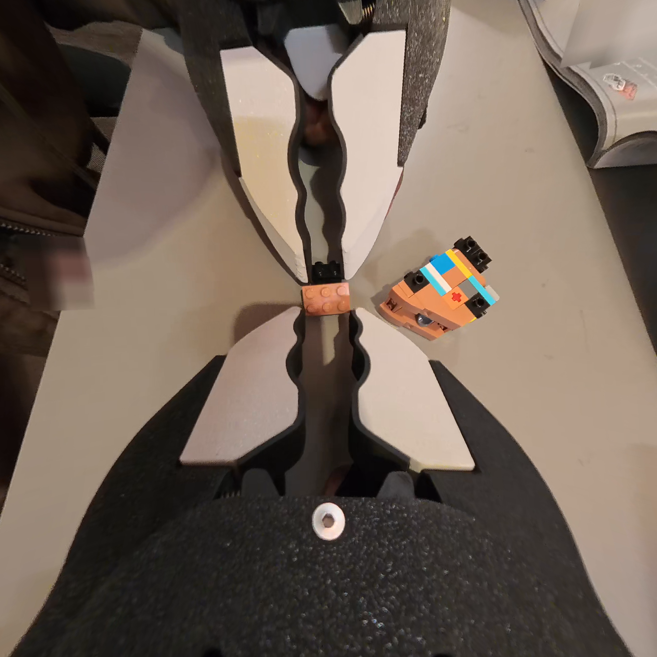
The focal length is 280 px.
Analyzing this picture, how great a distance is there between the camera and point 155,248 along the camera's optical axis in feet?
0.523

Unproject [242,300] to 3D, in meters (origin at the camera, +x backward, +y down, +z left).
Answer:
(-0.155, -0.016, 0.048)

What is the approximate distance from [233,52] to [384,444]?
0.466ft

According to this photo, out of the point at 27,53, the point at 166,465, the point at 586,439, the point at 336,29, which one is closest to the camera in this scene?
the point at 166,465

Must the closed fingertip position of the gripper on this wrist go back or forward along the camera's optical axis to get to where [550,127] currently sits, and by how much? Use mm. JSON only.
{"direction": "forward", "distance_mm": 52}

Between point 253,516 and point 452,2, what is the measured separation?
14.26 inches

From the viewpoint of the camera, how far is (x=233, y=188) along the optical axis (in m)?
0.172

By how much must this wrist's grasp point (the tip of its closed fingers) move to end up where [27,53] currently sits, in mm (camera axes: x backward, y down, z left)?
(-21, -157, 181)

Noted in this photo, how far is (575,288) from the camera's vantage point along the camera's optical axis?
167 millimetres

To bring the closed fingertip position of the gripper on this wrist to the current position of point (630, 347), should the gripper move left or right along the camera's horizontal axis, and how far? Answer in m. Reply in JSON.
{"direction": "right", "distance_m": 0.175}

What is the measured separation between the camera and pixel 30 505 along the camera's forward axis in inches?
4.96

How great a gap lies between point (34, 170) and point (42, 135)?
0.072 feet

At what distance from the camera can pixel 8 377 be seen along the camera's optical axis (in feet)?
0.512

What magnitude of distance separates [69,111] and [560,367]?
0.356m

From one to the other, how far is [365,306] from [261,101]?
0.102 meters

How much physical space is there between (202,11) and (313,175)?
0.088 m

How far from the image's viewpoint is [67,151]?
0.605ft

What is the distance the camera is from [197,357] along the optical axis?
0.146 m

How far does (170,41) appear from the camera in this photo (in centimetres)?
19.8

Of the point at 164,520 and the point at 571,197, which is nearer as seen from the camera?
the point at 164,520

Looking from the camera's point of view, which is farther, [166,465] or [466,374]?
[466,374]

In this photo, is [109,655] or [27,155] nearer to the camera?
[109,655]

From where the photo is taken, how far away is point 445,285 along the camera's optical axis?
0.126 meters

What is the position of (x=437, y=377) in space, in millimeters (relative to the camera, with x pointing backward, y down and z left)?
(-88, 16, -35)

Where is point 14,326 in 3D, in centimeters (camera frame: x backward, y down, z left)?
(-15.9, -0.1, 18.1)

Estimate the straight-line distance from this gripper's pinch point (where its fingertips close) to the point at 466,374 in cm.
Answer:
8.3

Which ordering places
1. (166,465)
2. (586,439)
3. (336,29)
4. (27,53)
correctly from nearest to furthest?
(166,465) → (336,29) → (586,439) → (27,53)
